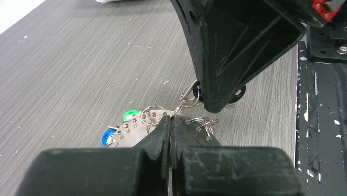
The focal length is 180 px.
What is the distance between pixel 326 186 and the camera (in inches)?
6.45

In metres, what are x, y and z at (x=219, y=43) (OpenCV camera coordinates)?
(0.027, -0.033, 0.103)

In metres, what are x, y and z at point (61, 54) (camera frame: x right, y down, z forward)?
(-0.235, -0.093, 0.367)

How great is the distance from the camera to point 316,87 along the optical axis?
0.728ft

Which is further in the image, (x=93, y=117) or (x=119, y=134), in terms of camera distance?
(x=93, y=117)

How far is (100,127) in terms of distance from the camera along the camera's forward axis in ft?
0.81

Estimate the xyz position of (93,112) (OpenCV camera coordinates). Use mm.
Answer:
(-120, 19, 265)

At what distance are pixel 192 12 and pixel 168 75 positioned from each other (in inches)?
7.79

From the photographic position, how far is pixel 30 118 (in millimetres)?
281

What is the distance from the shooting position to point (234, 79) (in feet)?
0.41

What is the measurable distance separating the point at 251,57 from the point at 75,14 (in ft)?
1.65

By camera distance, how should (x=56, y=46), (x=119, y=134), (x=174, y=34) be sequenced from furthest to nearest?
1. (x=56, y=46)
2. (x=174, y=34)
3. (x=119, y=134)

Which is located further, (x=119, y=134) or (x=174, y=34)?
(x=174, y=34)

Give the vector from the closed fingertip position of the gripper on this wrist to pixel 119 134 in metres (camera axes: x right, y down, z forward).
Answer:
(-0.051, 0.017, 0.022)

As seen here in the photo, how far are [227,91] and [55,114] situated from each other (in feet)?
0.89

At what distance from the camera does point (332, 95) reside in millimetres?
212

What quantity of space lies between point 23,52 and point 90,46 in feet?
0.57

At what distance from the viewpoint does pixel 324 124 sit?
194 mm

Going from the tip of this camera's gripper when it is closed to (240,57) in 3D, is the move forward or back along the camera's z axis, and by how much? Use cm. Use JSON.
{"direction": "back", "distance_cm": 3.8}

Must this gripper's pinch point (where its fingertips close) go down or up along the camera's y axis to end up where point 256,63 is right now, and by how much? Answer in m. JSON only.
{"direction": "up", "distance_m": 0.042}

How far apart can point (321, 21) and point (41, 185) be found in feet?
0.41

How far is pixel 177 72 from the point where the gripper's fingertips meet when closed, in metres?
0.14

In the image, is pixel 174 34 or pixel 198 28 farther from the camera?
pixel 174 34

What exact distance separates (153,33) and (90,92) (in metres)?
0.16

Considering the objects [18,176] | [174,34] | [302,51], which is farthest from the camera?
[174,34]

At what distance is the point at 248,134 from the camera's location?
204 millimetres

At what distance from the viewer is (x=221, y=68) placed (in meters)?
0.11
